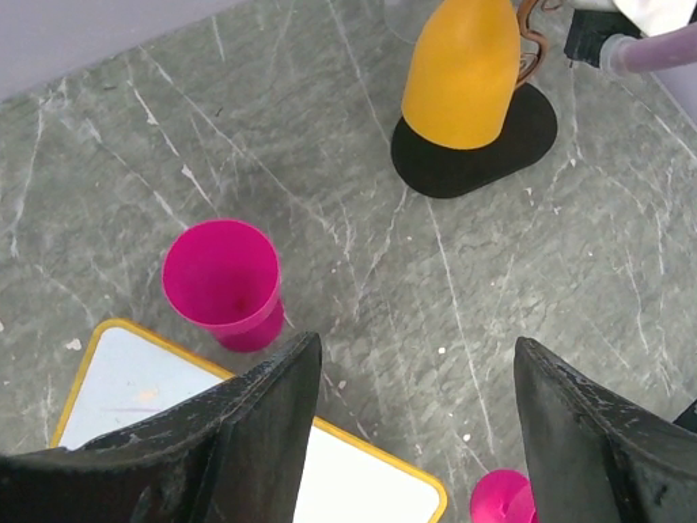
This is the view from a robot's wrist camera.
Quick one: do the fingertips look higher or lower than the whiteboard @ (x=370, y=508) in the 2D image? Higher.
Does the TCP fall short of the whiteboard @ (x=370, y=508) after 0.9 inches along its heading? Yes.
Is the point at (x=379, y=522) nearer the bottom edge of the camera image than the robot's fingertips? Yes.
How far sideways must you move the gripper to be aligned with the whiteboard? 1.6 inches to the left.
